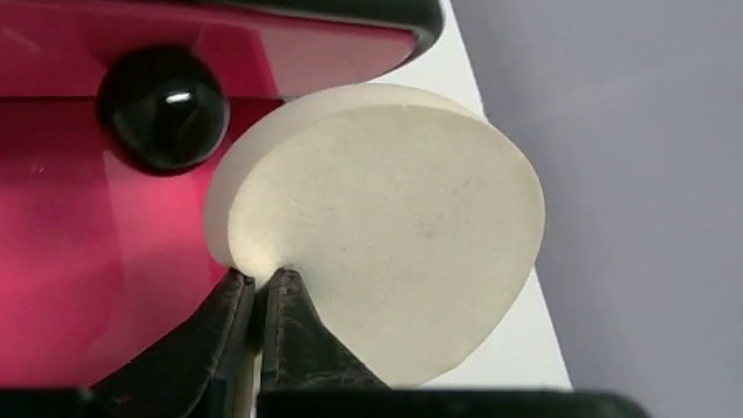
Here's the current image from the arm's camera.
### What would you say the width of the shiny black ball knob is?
0.027 metres

